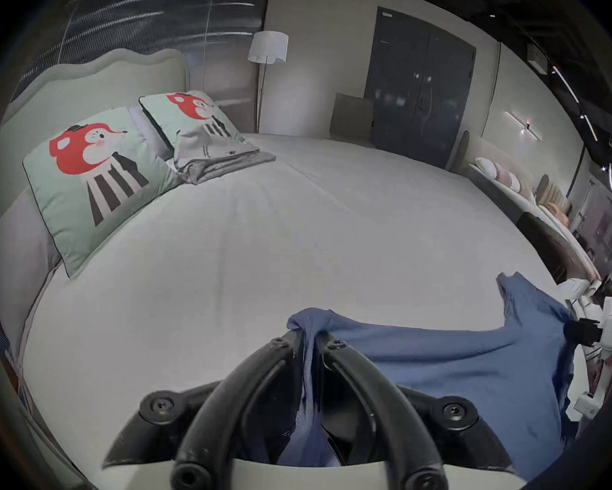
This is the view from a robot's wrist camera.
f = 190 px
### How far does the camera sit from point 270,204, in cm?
around 41.6 centimetres

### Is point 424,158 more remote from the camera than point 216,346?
yes

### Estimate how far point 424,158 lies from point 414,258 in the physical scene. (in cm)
around 277.4 centimetres

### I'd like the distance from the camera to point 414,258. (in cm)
around 32.8 centimetres

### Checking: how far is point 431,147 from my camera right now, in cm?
around 214.9 centimetres

